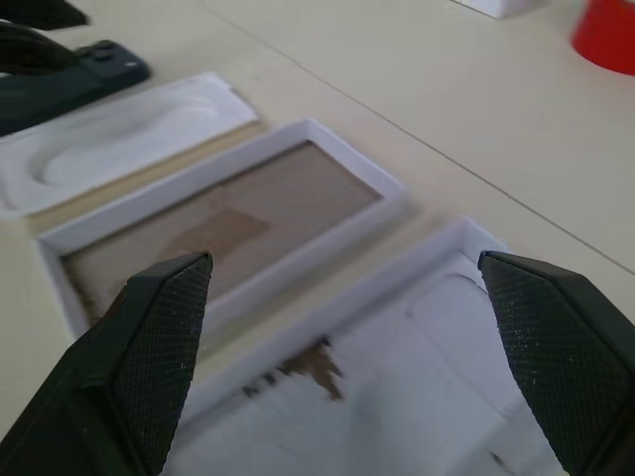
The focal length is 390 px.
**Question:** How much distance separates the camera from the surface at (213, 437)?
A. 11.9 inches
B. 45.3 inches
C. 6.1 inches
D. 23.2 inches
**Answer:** C. 6.1 inches

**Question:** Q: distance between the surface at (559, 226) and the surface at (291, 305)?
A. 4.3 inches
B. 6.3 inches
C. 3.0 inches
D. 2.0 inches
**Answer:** B. 6.3 inches

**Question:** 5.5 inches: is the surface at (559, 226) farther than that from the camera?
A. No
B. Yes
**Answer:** B. Yes

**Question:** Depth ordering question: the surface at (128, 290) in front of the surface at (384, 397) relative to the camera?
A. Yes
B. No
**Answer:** A. Yes

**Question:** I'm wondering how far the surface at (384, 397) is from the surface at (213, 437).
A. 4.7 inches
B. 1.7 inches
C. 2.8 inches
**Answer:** C. 2.8 inches

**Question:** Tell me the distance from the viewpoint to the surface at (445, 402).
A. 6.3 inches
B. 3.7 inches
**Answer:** A. 6.3 inches

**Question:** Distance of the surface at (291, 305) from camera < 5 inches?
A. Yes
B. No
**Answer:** B. No

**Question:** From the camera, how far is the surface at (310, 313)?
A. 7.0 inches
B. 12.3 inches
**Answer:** A. 7.0 inches

